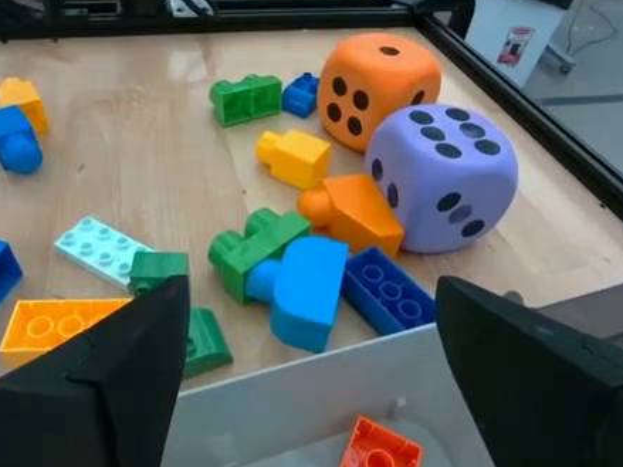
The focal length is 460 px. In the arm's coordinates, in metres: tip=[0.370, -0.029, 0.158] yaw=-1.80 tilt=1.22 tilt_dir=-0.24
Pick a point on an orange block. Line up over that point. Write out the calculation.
Orange block: pixel (346, 209)
Spot straight below the gripper: below the image
Error right in the image ≈ 0.045 m
Error up in the image ≈ 0.172 m
Image right, in the arm's axes = (cos(yaw), sin(yaw)) = (cos(-1.80), sin(-1.80)) = (-0.227, -0.974)
Image up, in the arm's axes = (-sin(yaw), cos(yaw)) = (0.974, -0.227)
Move = error right · image right + error up · image up = 0.045 · (-0.227, -0.974) + 0.172 · (0.974, -0.227) = (0.157, -0.083) m
New position = tip + move = (0.370, -0.029) + (0.157, -0.083) = (0.527, -0.112) m
Length of the move = √(0.157² + (-0.083)²) = 0.178 m
Lined up before the move (within 0.02 m)? 0.178 ≥ 0.02, so no
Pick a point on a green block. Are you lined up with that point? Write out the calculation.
Green block: pixel (246, 100)
Spot straight below the gripper: below the image
Error right in the image ≈ -0.031 m
Error up in the image ≈ 0.322 m
Image right, in the arm's axes = (cos(yaw), sin(yaw)) = (cos(-1.80), sin(-1.80)) = (-0.227, -0.974)
Image up, in the arm's axes = (-sin(yaw), cos(yaw)) = (0.974, -0.227)
Move = error right · image right + error up · image up = -0.031 · (-0.227, -0.974) + 0.322 · (0.974, -0.227) = (0.321, -0.043) m
New position = tip + move = (0.370, -0.029) + (0.321, -0.043) = (0.691, -0.072) m
Length of the move = √(0.321² + (-0.043)²) = 0.324 m
Lined up (within 0.02 m)? 0.324 ≥ 0.02, so no
